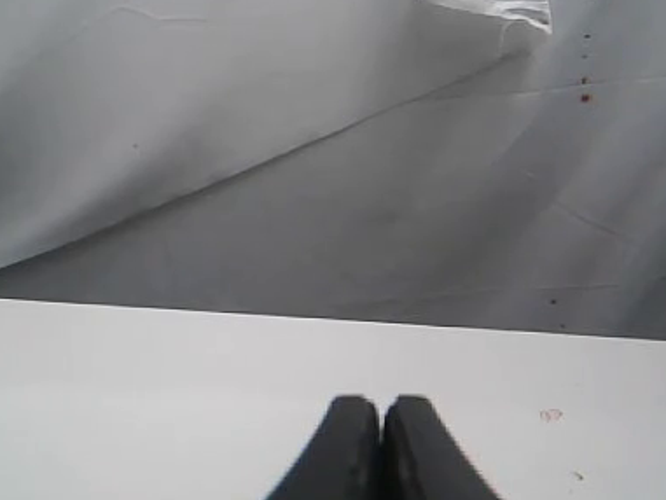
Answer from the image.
greater camera distance (the spot at [346, 83], the spot at [612, 497]): the spot at [346, 83]
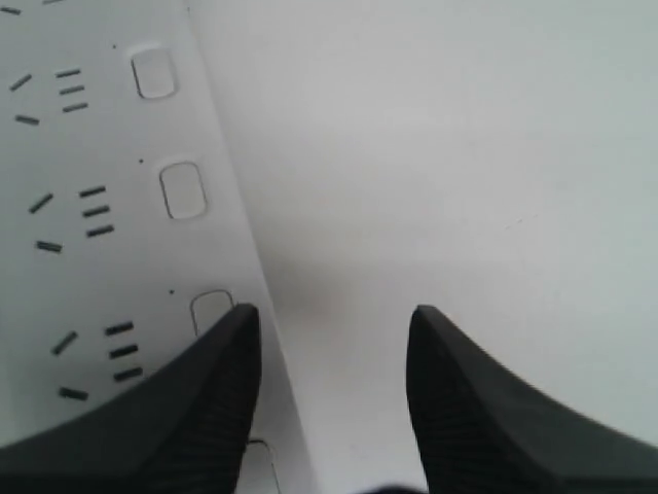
greater camera distance (the spot at [139, 265], the spot at [525, 340]): the spot at [525, 340]
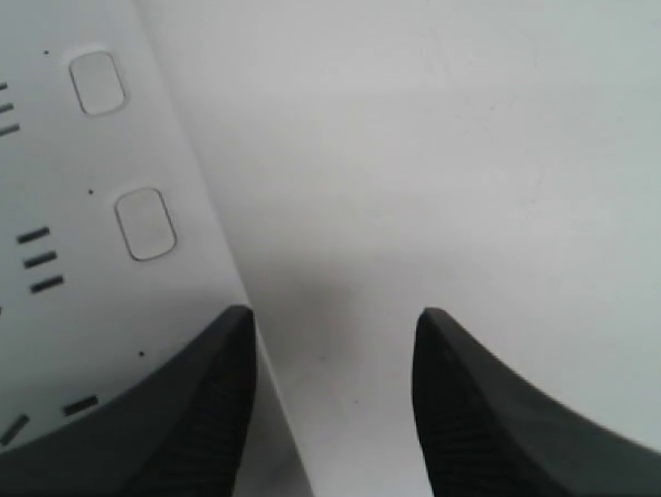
greater camera distance (the spot at [143, 194], the spot at [395, 122]): the spot at [395, 122]
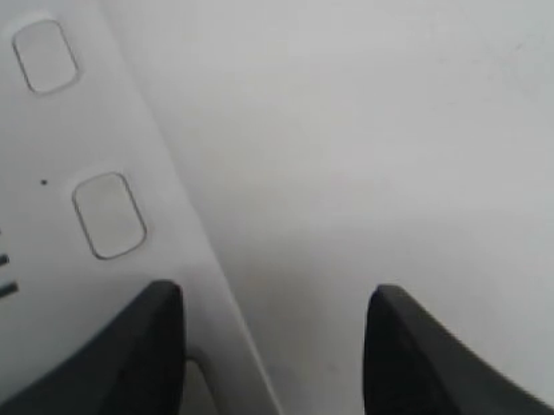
greater camera distance (the spot at [36, 219], the spot at [434, 183]): the spot at [434, 183]
